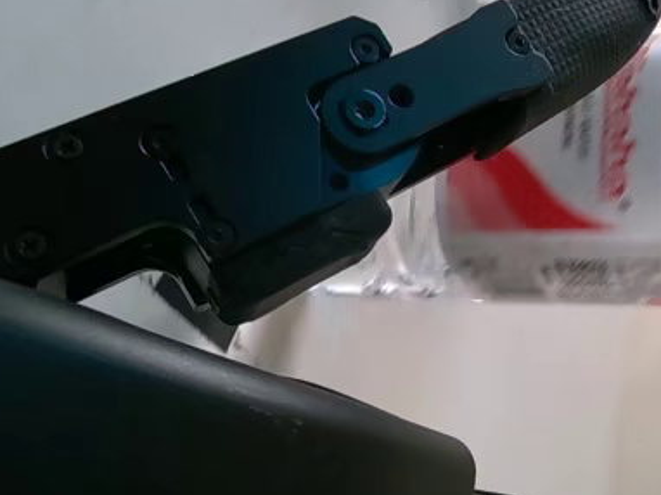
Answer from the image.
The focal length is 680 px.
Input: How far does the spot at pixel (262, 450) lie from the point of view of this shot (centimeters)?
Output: 6.5cm
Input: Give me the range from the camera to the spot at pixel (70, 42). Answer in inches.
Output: 5.6in
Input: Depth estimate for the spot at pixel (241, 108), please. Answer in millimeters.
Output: 83mm
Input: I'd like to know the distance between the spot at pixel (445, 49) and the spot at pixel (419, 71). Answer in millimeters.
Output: 5mm
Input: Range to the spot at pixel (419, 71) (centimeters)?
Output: 8.7cm
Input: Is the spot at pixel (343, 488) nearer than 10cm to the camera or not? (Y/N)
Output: Y
